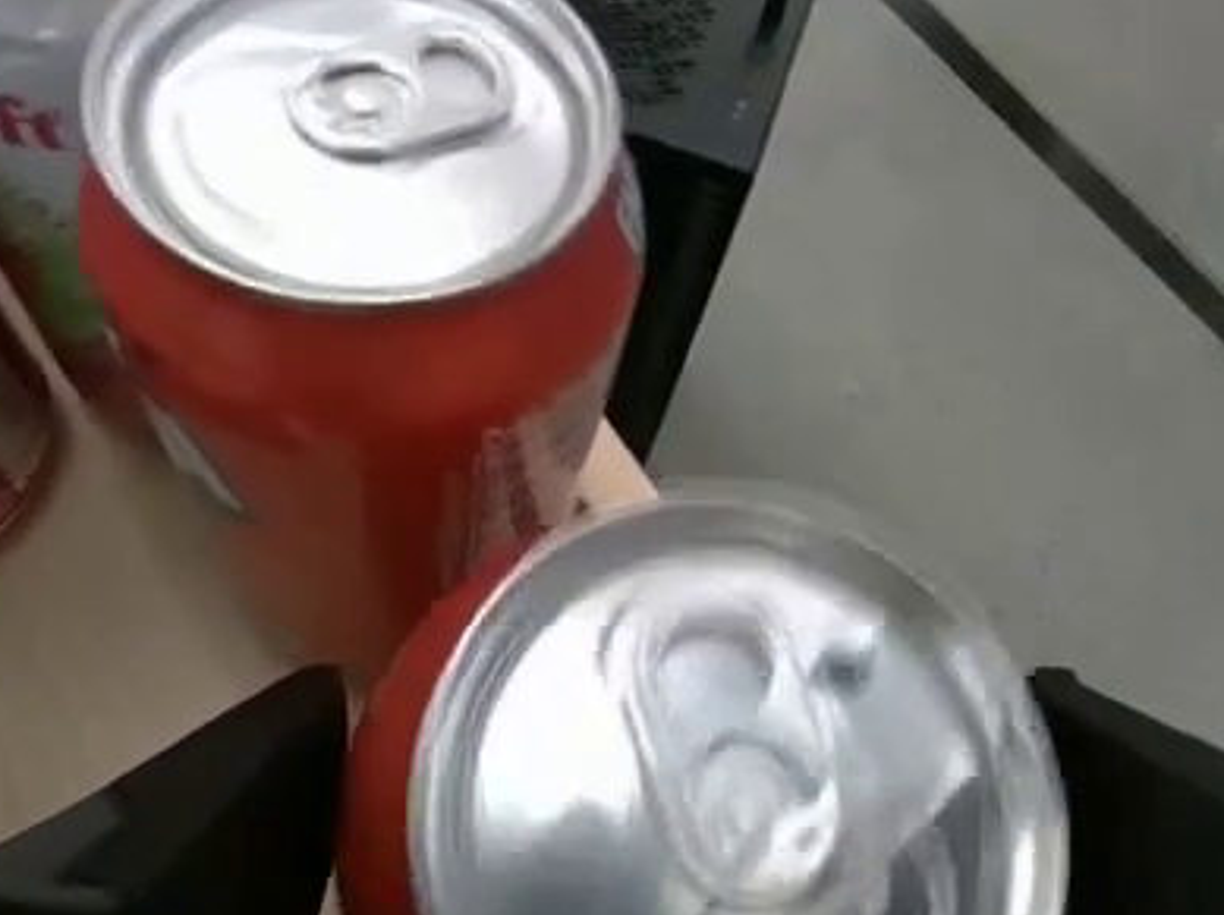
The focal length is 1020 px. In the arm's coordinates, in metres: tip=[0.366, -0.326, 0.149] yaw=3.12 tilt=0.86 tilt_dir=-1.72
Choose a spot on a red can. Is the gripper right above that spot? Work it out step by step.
Red can: pixel (712, 822)
Spot straight below the gripper: (691, 717)
Error right in the image ~ -0.005 m, after correcting for the viewing angle (in raw pixels, the point is right of the landing spot)
Error up in the image ~ -0.017 m
Image right, in the arm's axes = (cos(yaw), sin(yaw)) = (cos(3.12), sin(3.12)) = (-1.000, 0.022)
Image up, in the arm's axes = (-sin(yaw), cos(yaw)) = (-0.022, -1.000)
Move = error right * image right + error up * image up = -0.005 * (-1.000, 0.022) + (-0.017) * (-0.022, -1.000) = (0.005, 0.017) m
Target = tip + move = (0.366, -0.326) + (0.005, 0.017) = (0.371, -0.309) m
Length of the move = sqrt(0.005**2 + 0.017**2) = 0.018 m
Lined up (within 0.02 m)? 0.018 < 0.02, so yes
